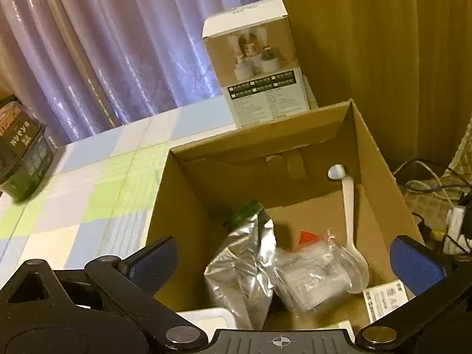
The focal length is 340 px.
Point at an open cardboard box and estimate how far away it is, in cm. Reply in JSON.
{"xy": [375, 156], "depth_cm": 29.9}
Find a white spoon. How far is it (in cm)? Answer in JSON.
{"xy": [348, 205], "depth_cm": 40.4}
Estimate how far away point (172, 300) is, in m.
0.27
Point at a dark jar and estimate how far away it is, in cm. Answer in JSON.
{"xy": [14, 152], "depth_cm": 54.9}
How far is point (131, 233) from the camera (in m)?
0.46
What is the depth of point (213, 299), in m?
0.29
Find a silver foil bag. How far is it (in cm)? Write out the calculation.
Position in the image: (240, 268)
Edge pixels: (208, 264), (265, 266)
Apparent span = √((265 - 208)² + (266 - 264)²) = 57 px
Real span ≈ 5.9 cm
Depth = focal length · real span / apparent span = 340 · 5.9 / 57 = 35.2 cm
